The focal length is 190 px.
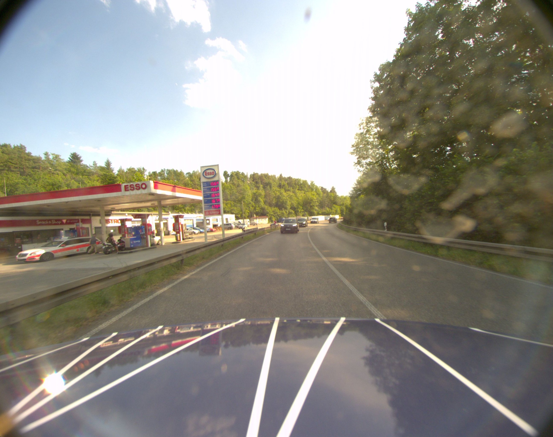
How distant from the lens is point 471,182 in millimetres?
8525

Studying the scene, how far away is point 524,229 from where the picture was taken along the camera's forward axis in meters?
6.34

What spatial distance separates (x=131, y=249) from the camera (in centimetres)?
1598

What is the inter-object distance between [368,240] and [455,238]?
5.42 metres

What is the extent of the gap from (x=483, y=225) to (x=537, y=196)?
2028 millimetres

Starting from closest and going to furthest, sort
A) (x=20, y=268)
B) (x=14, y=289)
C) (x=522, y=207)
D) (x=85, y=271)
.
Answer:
(x=522, y=207) → (x=14, y=289) → (x=85, y=271) → (x=20, y=268)

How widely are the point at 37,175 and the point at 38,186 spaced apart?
3420 mm

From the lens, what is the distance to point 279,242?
13.8 m

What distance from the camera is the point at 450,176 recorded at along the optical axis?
362 inches

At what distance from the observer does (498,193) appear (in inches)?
294

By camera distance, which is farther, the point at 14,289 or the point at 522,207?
the point at 14,289

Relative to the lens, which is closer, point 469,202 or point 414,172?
point 469,202

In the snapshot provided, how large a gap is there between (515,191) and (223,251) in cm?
1154

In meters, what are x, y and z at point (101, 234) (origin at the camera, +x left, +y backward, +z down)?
(18.75, -20.73, 1.45)

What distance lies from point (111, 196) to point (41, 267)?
5.90m

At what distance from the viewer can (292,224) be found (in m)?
21.3

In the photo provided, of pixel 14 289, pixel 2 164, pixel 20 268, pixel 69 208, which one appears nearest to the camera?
pixel 14 289

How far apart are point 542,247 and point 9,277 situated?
22.7 metres

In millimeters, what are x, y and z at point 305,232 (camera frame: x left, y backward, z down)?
(-3365, -23411, 1378)

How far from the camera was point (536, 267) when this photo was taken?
509 cm

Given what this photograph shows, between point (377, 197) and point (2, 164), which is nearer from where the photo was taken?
point (377, 197)

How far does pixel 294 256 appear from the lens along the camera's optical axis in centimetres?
866

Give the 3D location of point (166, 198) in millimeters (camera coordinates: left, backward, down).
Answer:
(10675, -18742, -2155)
